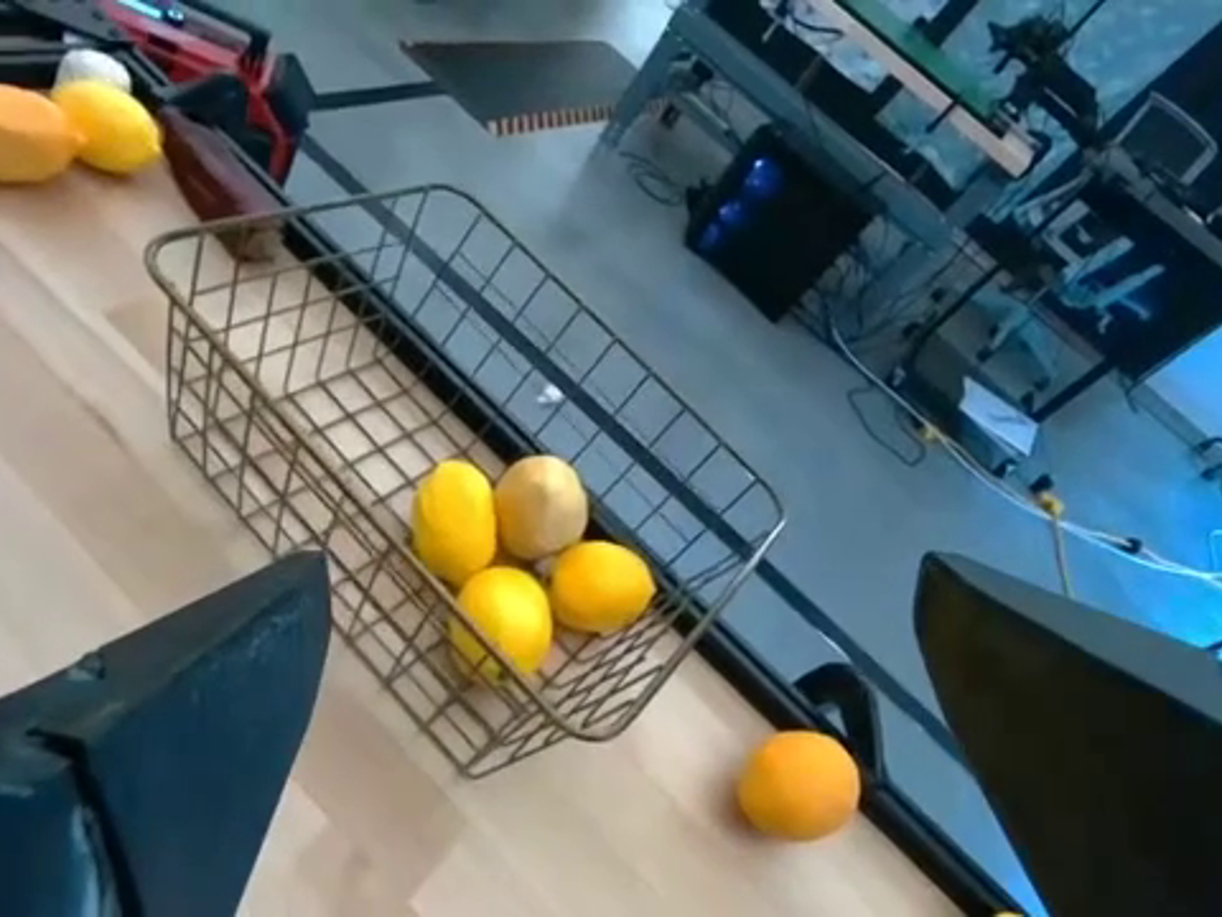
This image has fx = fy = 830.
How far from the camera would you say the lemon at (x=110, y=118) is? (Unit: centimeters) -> Roughly 50.9 cm
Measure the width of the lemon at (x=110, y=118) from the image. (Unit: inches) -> Roughly 1.6 in
